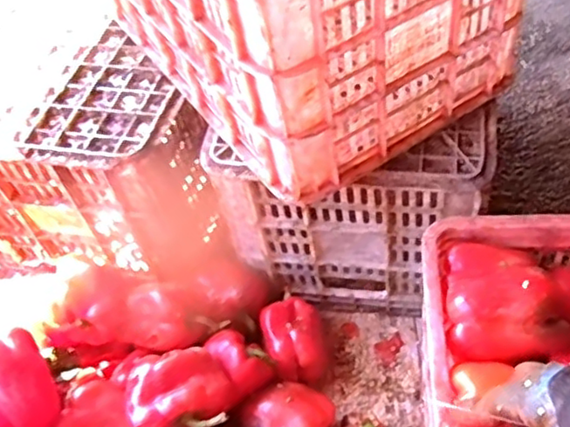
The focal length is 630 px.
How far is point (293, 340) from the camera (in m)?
0.809
